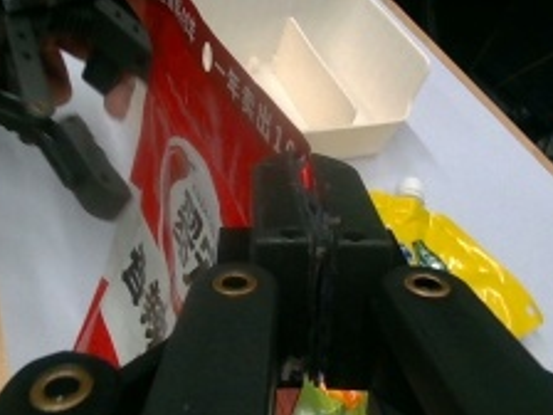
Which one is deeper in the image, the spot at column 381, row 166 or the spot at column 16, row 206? the spot at column 381, row 166
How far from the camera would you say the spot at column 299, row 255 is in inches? about 3.2 inches
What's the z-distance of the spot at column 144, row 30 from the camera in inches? about 8.9 inches
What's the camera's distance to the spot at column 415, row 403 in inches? about 2.7 inches
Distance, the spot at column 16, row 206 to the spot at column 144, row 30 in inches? about 7.2 inches
